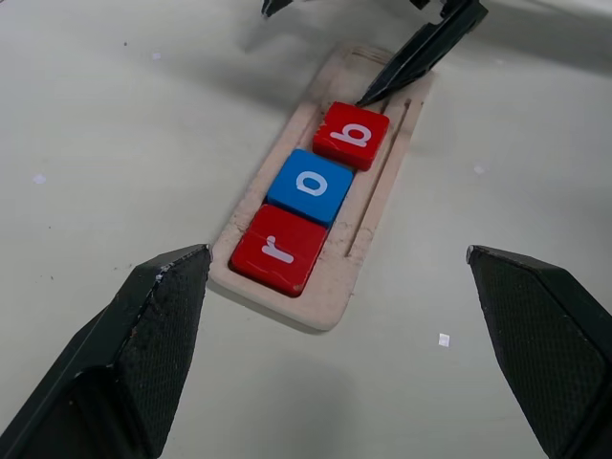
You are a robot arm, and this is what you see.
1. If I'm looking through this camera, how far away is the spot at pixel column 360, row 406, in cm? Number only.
13.5
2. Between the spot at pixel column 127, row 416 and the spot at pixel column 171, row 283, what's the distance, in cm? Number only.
2.5
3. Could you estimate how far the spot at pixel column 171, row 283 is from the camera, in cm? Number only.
7.7
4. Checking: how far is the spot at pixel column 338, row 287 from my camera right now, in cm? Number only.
15.4
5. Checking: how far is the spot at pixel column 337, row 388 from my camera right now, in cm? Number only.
13.7
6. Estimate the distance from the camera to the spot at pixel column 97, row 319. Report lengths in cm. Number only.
6.5
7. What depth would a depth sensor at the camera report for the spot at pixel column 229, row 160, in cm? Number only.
17.9
